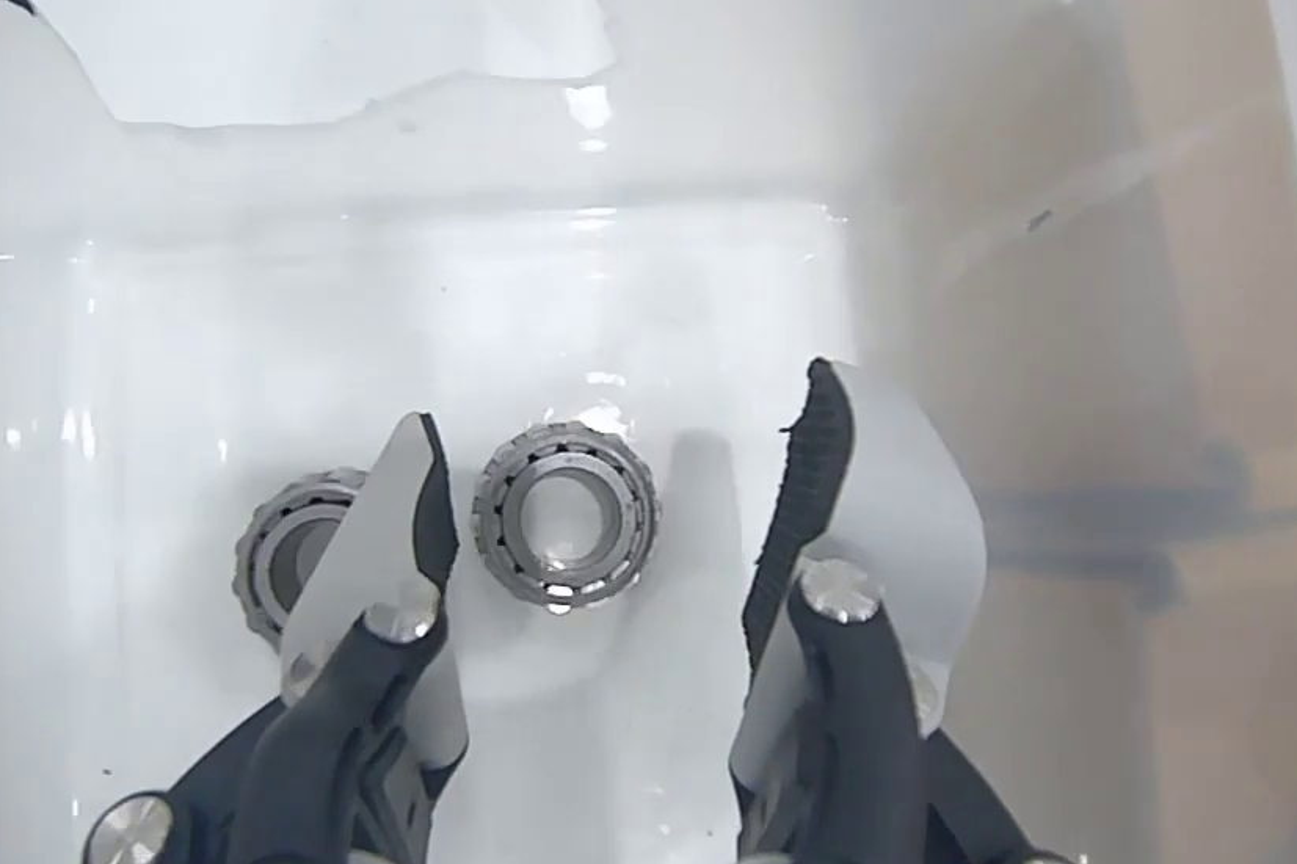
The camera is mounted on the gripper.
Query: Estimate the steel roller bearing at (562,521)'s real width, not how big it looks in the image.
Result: about 36 mm
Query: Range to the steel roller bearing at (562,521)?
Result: about 153 mm
